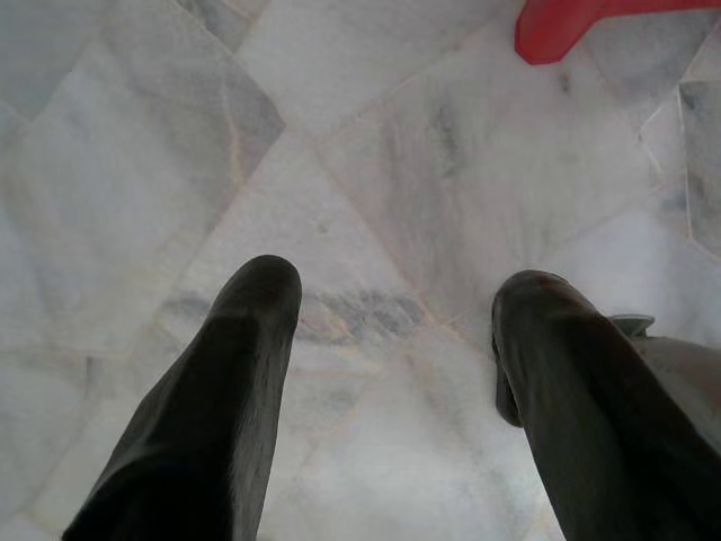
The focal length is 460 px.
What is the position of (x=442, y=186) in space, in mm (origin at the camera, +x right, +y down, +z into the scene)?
(110, -116, 645)

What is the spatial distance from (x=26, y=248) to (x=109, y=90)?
0.28m

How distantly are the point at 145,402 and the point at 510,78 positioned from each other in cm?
67.3

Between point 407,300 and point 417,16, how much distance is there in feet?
1.31

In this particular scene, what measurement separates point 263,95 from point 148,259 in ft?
0.98

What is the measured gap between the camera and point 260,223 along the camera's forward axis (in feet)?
2.20

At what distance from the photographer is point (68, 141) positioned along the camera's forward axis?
70.4 centimetres

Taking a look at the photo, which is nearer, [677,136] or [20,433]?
[677,136]

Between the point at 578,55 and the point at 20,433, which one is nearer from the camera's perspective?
the point at 578,55

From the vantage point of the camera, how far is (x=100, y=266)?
0.70 metres

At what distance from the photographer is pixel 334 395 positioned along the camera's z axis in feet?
2.19

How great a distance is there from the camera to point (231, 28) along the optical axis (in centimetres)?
66.9

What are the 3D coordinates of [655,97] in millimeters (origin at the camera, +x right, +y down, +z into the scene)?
(394, -232, 616)

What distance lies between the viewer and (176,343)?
2.267 feet

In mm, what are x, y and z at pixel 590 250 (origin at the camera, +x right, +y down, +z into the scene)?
(313, -25, 631)

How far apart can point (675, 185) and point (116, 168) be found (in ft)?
2.64

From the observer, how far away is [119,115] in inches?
27.27

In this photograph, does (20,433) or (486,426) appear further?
(20,433)

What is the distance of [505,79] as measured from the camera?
24.81 inches

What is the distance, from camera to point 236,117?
671 millimetres

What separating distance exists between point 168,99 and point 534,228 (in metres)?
0.57
